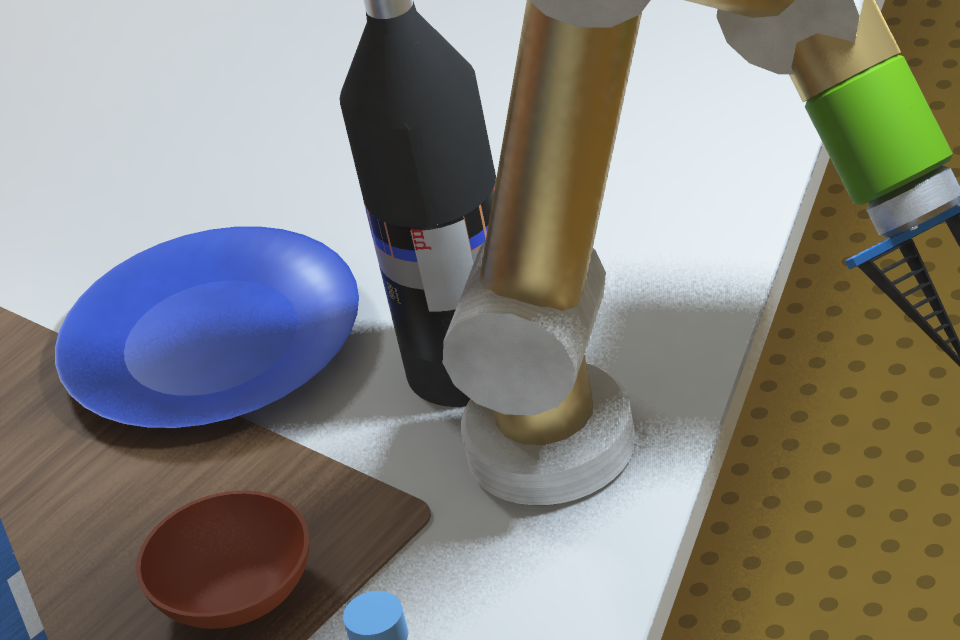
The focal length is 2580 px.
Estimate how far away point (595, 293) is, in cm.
162.9
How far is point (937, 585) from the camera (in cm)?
271.1
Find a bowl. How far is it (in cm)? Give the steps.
Position in the image: (224, 559)
Endpoints: (145, 594), (306, 525)
Size in the image = sqrt((306 - 145)^2 + (594 - 525)^2) = 175 px
Actual size: about 10.9 cm
Depth = focal length * actual size / size in the image = 2580 * 10.9 / 175 = 160.7 cm
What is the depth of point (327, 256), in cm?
187.2
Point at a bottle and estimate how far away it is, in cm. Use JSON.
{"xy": [419, 179], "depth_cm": 162.8}
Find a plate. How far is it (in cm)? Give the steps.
Position in the image: (206, 327)
Endpoints: (59, 376), (354, 278)
Size in the image = sqrt((354 - 59)^2 + (376 - 278)^2) = 311 px
Actual size: about 21.9 cm
Depth = focal length * actual size / size in the image = 2580 * 21.9 / 311 = 181.7 cm
